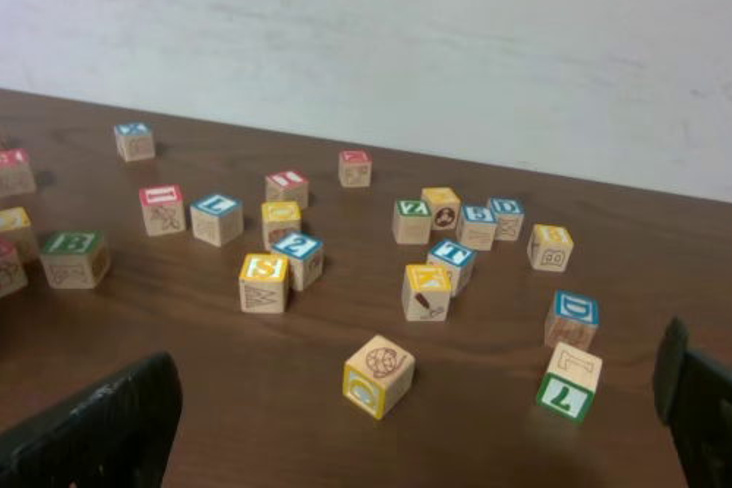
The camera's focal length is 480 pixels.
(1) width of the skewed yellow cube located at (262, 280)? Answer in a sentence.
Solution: The estimated width of the skewed yellow cube located at (262, 280) is 31 mm.
